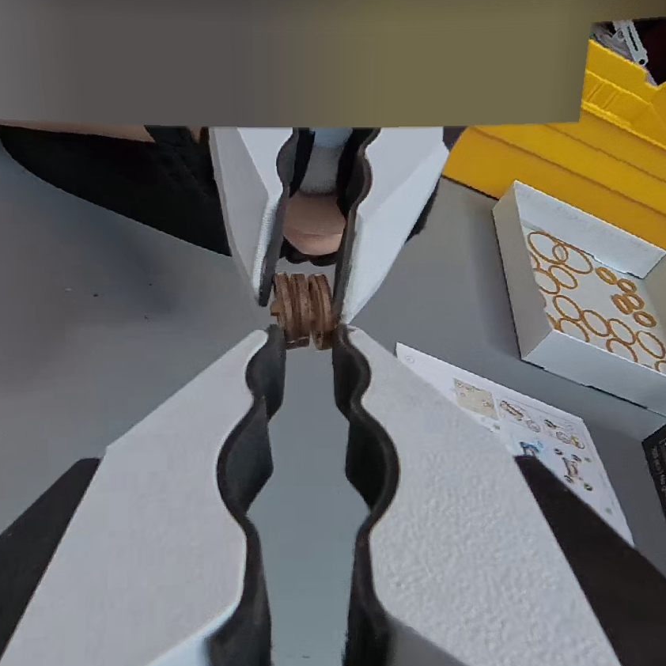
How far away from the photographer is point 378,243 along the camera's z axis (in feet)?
0.542

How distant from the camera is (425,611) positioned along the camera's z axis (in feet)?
0.229

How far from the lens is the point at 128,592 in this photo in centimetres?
7.2

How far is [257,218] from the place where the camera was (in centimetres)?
16.0

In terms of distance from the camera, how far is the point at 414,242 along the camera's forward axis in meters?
0.486

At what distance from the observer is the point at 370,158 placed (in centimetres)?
17.7

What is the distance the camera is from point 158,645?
6.5 centimetres

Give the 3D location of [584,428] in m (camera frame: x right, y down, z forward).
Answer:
(0.165, 0.064, 0.418)

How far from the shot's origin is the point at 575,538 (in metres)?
0.080

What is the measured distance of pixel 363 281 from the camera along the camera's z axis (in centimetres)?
16.1
